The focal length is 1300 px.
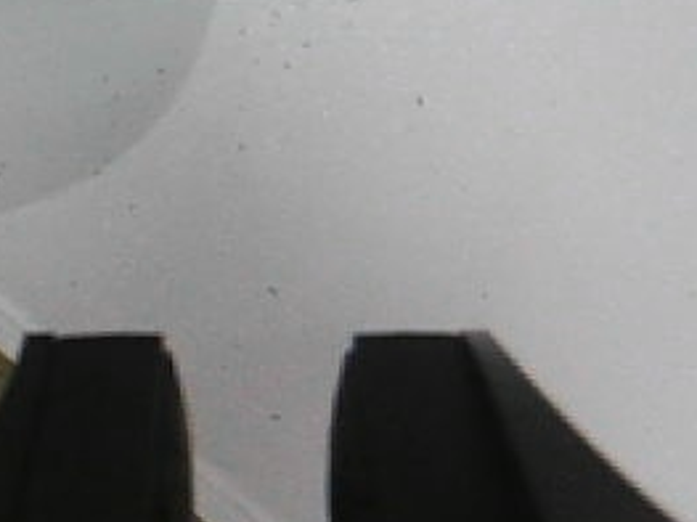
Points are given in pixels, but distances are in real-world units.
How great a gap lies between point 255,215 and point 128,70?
49 mm

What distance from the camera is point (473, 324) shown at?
31.7 centimetres

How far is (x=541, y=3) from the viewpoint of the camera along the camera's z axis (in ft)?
1.11

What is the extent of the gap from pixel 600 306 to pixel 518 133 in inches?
1.81

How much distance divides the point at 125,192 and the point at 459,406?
22.1cm

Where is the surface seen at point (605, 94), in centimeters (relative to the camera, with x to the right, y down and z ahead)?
(6.5, -4.2, 33.6)

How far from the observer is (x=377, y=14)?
33.3 centimetres

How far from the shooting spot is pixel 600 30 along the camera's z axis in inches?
13.37

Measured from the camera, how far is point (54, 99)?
0.32 m

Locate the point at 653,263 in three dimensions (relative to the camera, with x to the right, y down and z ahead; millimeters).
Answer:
(73, 0, 326)

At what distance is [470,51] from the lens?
0.33 metres

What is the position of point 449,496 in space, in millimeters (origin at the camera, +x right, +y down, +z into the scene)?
(7, 16, 96)

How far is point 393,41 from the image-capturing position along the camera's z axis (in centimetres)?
33.2

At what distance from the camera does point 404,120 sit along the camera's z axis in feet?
1.07

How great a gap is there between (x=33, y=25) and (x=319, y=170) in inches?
3.21

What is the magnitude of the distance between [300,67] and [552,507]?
24.9cm

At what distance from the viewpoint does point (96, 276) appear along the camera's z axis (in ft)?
1.01
